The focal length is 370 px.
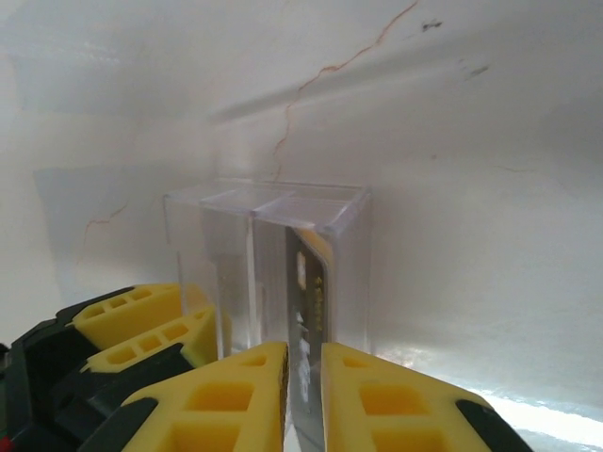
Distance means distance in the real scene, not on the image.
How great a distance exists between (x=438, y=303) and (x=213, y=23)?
171 millimetres

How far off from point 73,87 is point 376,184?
263 mm

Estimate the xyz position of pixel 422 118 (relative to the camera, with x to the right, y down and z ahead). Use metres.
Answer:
(0.045, -0.040, 0.135)

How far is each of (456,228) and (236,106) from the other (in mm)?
121

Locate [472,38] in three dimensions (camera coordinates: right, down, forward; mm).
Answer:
(57, -62, 121)

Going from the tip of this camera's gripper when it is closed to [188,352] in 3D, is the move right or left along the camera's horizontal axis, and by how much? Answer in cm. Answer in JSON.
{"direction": "left", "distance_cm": 4.7}

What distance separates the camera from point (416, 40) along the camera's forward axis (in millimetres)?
131

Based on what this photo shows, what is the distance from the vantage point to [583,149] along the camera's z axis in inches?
4.31

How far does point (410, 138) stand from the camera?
0.14 m

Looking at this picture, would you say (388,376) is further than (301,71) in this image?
No

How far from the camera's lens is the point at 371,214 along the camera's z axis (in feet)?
0.51

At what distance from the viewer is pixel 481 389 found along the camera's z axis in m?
0.14

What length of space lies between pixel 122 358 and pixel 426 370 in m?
0.13

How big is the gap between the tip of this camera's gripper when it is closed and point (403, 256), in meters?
0.07

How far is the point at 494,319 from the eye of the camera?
0.13 m

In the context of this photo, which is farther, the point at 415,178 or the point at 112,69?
the point at 112,69

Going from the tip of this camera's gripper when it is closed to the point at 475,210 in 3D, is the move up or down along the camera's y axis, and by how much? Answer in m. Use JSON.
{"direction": "up", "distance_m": 0.039}

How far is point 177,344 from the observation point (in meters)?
0.15

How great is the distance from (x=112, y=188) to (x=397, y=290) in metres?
0.23

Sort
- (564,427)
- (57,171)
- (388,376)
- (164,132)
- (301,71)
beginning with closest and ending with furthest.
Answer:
(388,376)
(564,427)
(301,71)
(164,132)
(57,171)

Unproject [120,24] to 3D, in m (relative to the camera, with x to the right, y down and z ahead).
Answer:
(-0.115, -0.129, 0.234)

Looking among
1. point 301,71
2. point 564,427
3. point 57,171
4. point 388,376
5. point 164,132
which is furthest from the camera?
point 57,171

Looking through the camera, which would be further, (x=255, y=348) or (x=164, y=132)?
(x=164, y=132)

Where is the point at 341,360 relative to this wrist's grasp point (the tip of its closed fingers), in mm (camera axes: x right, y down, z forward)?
(8, -5, -15)

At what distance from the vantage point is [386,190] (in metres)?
0.15

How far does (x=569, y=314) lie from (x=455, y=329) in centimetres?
3.8

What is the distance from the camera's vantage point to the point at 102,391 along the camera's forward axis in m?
0.13
